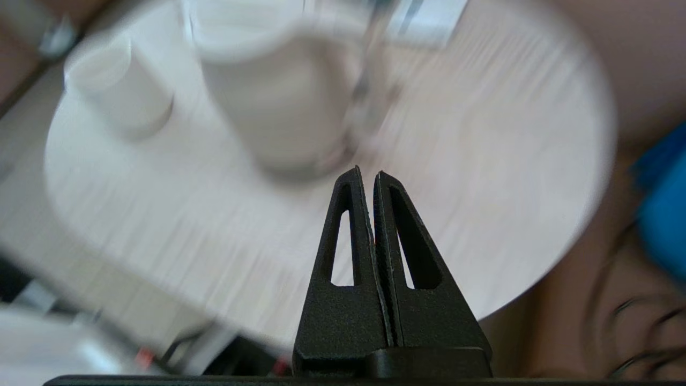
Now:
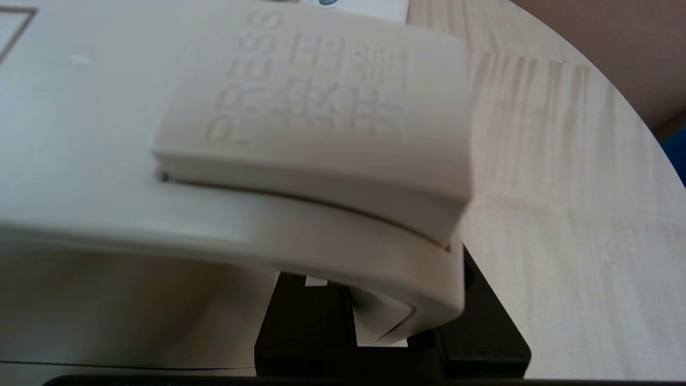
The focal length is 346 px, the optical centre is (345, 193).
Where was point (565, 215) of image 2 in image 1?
[542, 128]
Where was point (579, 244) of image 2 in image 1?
[546, 143]
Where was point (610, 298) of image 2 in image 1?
[556, 170]
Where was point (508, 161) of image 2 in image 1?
[514, 98]
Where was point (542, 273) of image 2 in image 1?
[519, 155]
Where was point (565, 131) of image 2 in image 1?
[557, 84]
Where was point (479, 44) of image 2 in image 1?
[516, 34]
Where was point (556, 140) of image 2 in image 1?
[549, 89]
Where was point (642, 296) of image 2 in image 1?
[575, 170]
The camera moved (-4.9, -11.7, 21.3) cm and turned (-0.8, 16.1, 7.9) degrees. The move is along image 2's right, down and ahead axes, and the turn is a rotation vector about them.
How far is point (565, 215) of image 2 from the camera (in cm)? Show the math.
In image 1: (542, 128)
Lens distortion: small
Without the rotation = (542, 128) rotated by (0.8, -16.1, -7.9) degrees = (419, 112)
Disparity in x = 419 − 565 = -146 px
Pixels from centre = 419 − 345 = 74 px
Depth = (focal length × move right − pixels from centre × move ahead) / disparity = (346 × (-4.9) − 74 × 21.3) / (-146) = (-1695.4 − 1576.2) / (-146) = -3271.6 / (-146) = 22.4 cm
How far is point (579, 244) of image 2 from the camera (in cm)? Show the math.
In image 1: (546, 143)
Lens distortion: small
Without the rotation = (546, 143) rotated by (0.8, -16.1, -7.9) degrees = (424, 126)
Disparity in x = 424 − 579 = -155 px
Pixels from centre = 424 − 345 = 79 px
Depth = (focal length × move right − pixels from centre × move ahead) / disparity = (346 × (-4.9) − 79 × 21.3) / (-155) = (-1695.4 − 1682.7) / (-155) = -3378.1 / (-155) = 21.8 cm
